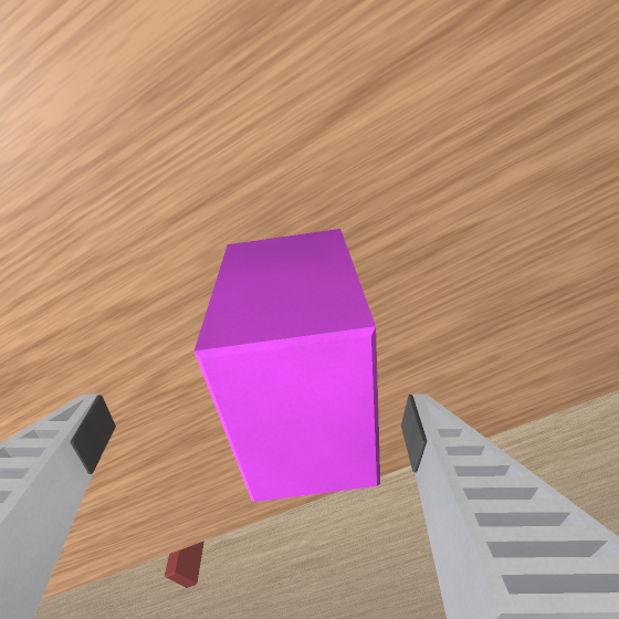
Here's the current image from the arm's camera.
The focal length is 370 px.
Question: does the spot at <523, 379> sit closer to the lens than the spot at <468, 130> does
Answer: nope

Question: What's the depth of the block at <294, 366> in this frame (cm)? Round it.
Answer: 9

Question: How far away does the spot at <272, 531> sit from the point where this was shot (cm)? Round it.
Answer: 171

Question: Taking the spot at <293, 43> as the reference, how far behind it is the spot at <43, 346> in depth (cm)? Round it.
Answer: 5

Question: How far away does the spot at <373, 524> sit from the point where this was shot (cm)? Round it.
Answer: 174

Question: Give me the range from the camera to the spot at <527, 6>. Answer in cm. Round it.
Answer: 10

